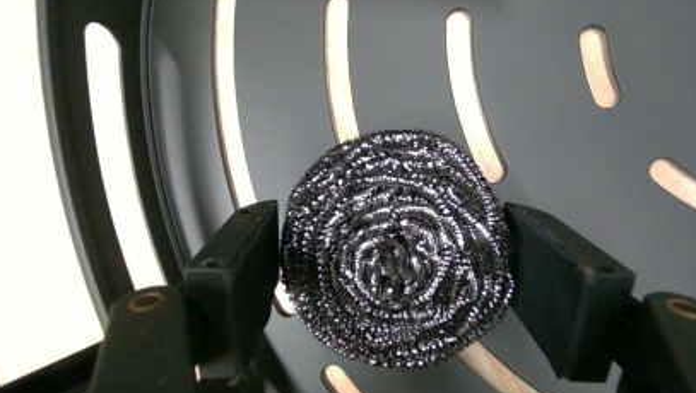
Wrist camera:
Input: How far does the steel wool scourer seen at 395,248 lie from the point of view of this shot? Report lengths in cm. Round it.
Output: The steel wool scourer seen at 395,248 sits about 7 cm away.
Input: Q: distance between pixel 515,197 and the steel wool scourer seen at 395,248? Report lengths in cm. Round it.
Output: Around 7 cm.
Input: What's the camera's distance to pixel 508,204? Report lengths in cm. Round it.
Output: I'd estimate 9 cm.
Input: what is distance of pixel 496,48 to the camera
Report lengths in cm. Round it.
Output: It's 12 cm away.
Input: Looking at this photo, what's the depth of pixel 527,77? Report lengths in cm. Round it.
Output: The camera is 12 cm from pixel 527,77.
Input: Next, the distance between pixel 496,48 and pixel 436,40. Report lengths in cm. Round it.
Output: It comes to 2 cm.
Input: Please determine how far apart pixel 508,204 and pixel 527,77 are. Report lengths in cm. Round it.
Output: Best guess: 5 cm.
